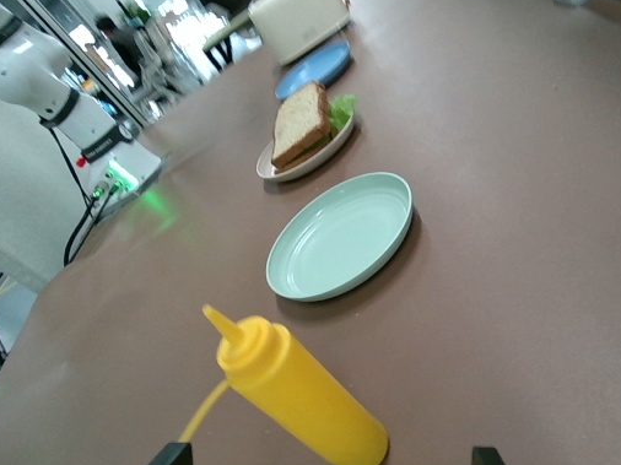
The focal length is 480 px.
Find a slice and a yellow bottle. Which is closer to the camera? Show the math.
Slice: at (303, 126), depth ≈ 76.4 cm
Yellow bottle: at (268, 366), depth ≈ 27.2 cm
Comparison: 27.2 < 76.4
Closer to the camera: yellow bottle
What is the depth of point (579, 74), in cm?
55.8
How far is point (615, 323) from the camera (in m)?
0.330
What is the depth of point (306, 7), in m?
1.238
